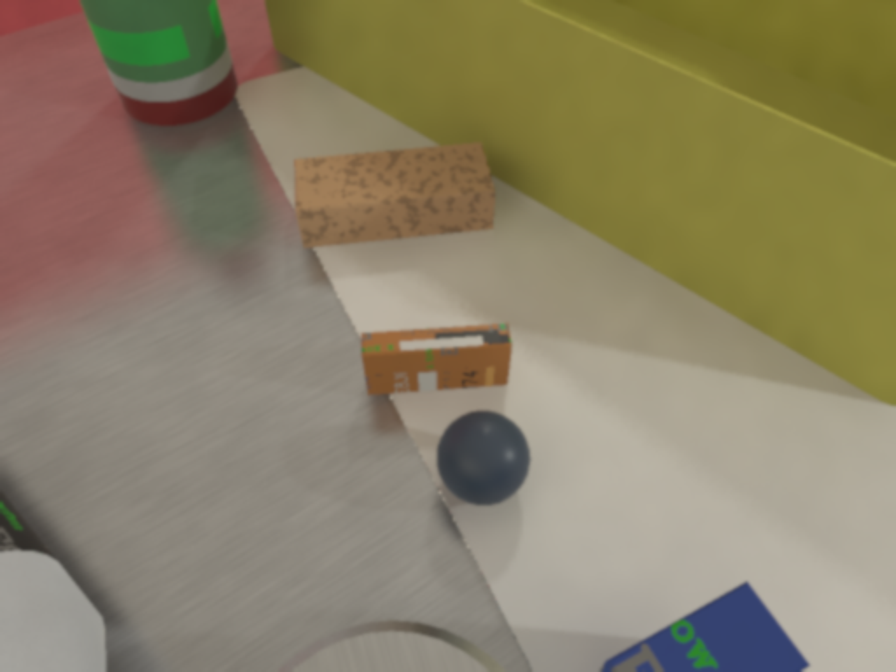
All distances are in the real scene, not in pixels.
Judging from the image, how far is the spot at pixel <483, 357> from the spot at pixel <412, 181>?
10.0 cm
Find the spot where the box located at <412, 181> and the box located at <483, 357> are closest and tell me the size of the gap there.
7.3 cm
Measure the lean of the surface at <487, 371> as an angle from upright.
0 degrees
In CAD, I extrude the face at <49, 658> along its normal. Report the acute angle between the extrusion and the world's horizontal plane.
32 degrees
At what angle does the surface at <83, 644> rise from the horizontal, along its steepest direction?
78 degrees
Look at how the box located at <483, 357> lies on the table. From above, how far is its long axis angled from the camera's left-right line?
5 degrees
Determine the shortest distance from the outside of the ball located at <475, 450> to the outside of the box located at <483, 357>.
2.3 cm
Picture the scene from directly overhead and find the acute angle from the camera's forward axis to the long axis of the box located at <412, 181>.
82 degrees
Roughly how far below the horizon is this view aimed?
52 degrees
